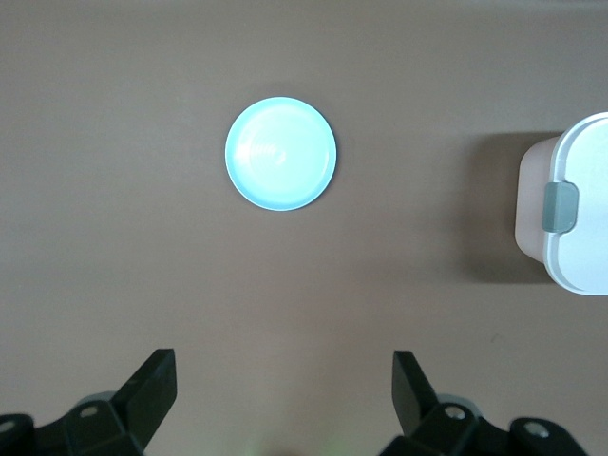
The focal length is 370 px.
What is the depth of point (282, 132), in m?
0.615
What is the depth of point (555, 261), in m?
0.484
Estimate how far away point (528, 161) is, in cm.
57.2
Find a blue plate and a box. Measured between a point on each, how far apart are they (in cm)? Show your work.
Blue plate: at (281, 152), depth ≈ 62.0 cm
Box: at (571, 214), depth ≈ 46.9 cm
Offset in the image plane ≈ 39.8 cm
Depth offset = 62.0 - 46.9 = 15.1 cm
Distance = √(offset in the image plane² + depth offset²) = √(39.8² + 15.1²) = 42.6 cm
